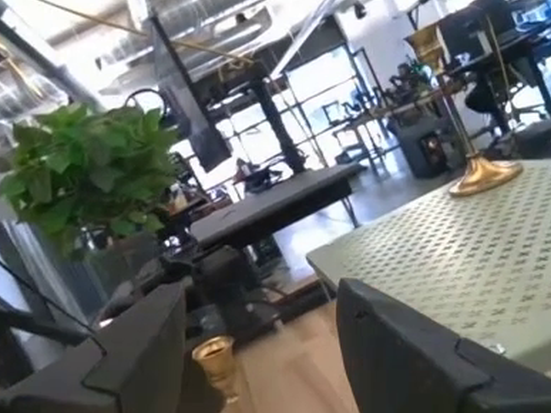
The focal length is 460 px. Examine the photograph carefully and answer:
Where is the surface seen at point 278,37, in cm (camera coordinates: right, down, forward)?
(1.6, -187.5, 518.9)

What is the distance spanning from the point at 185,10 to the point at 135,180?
413.6 cm

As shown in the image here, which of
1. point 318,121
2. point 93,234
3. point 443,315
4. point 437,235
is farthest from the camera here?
point 318,121

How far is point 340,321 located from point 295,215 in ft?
3.259

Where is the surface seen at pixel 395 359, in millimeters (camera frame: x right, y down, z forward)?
(20, 26, 80)

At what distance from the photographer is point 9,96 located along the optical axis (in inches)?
157.94

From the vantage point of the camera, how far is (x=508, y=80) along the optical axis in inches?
163.54

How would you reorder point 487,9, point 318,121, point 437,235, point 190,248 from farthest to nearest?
point 318,121 > point 487,9 > point 190,248 > point 437,235

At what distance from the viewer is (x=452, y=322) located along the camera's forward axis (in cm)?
25.1

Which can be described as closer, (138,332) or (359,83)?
(138,332)

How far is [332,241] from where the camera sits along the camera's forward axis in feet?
1.683

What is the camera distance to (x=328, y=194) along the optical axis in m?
1.119

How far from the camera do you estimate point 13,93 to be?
158.14 inches

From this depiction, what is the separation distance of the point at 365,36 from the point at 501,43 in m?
1.454

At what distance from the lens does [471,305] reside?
0.261 m

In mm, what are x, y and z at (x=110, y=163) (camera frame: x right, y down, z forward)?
(-189, -50, 509)

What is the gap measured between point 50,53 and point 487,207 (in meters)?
3.380

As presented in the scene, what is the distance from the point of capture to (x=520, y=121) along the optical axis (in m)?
4.148

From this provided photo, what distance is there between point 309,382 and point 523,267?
346mm

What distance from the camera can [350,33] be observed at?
5.140m

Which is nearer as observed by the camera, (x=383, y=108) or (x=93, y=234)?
(x=93, y=234)

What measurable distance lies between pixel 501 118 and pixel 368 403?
4532 mm

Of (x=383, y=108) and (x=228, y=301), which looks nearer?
(x=228, y=301)
